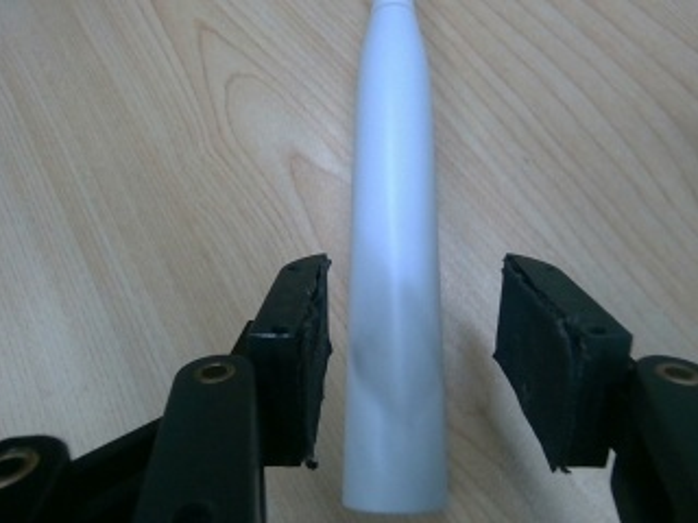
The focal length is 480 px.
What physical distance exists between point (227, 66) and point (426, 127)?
0.082m

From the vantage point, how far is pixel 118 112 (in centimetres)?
17.7

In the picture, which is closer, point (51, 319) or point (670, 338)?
point (670, 338)

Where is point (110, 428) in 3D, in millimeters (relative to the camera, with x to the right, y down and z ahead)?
(-69, 48, 141)

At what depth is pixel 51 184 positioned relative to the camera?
17.1cm

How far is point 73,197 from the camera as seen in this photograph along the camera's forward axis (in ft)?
0.550

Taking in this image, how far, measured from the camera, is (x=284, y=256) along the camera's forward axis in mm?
150

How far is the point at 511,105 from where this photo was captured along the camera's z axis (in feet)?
0.511

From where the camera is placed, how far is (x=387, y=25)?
0.156 meters

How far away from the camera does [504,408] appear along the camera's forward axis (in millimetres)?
127

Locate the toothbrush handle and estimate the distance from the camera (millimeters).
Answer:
[393, 273], 127 millimeters

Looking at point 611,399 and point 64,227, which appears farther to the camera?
point 64,227

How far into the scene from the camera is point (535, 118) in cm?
15.3

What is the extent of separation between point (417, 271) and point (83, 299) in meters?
0.107

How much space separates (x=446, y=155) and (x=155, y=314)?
0.343ft

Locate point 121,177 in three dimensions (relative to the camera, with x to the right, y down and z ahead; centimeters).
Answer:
(-7.8, -2.9, 16.8)

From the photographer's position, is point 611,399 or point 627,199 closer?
point 611,399

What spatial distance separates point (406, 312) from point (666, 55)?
0.128 meters
